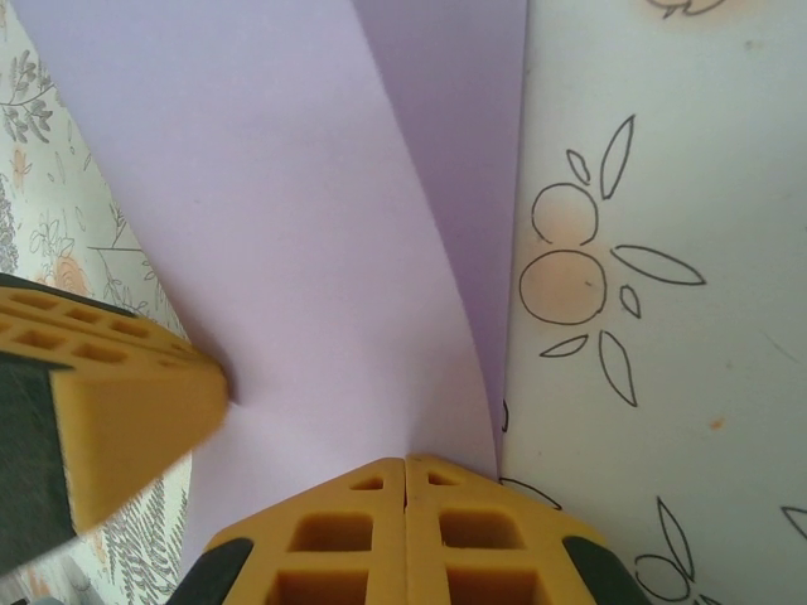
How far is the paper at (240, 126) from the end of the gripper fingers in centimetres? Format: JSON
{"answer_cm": 8.4}

